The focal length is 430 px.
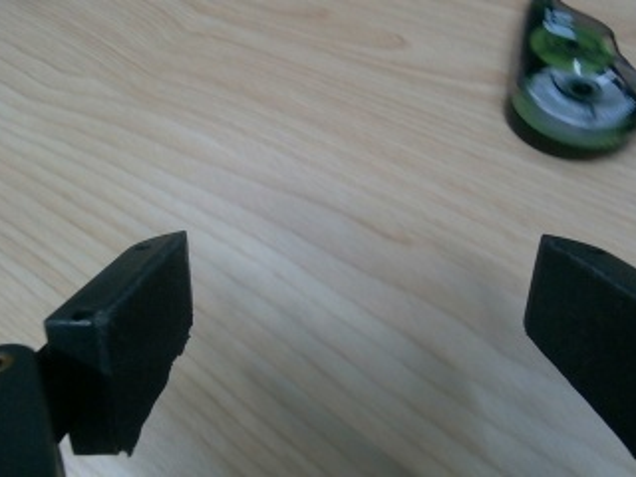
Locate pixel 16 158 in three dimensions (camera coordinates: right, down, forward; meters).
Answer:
(-0.114, -0.031, 0.162)

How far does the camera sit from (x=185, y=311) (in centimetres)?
9.4

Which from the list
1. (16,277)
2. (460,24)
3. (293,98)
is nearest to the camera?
(16,277)

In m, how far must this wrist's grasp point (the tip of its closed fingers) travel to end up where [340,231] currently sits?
0.032

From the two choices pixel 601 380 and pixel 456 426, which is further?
pixel 456 426

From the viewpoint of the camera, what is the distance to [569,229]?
0.471 ft

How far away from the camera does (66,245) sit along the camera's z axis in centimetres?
14.2

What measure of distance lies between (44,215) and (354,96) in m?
0.124

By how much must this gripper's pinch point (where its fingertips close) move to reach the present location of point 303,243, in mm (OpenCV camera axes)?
(-13, -5, 29)

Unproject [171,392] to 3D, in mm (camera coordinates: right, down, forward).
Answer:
(-40, 42, 117)

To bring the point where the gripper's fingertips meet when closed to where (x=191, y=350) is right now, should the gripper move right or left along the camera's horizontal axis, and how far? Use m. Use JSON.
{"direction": "left", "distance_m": 0.044}

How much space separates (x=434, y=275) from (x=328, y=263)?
0.033 metres

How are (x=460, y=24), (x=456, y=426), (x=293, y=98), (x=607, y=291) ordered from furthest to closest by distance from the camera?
1. (x=460, y=24)
2. (x=293, y=98)
3. (x=456, y=426)
4. (x=607, y=291)

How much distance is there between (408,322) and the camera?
0.127 meters

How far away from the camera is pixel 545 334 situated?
91 millimetres

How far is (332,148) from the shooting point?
0.163 m

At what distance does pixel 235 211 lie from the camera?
148 mm

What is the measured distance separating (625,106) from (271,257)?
0.136 metres

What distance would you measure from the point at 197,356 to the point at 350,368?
4.3 centimetres

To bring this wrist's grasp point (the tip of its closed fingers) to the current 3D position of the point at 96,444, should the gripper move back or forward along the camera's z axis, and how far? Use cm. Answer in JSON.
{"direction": "back", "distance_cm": 4.5}

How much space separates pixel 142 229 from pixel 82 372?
87mm

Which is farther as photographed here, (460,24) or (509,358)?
(460,24)

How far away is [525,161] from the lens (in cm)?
15.9

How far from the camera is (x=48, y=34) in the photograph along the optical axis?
0.660ft

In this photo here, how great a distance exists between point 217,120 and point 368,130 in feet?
0.196

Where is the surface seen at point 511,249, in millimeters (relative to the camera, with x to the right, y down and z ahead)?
(63, 4, 140)

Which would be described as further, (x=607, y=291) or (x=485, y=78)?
(x=485, y=78)
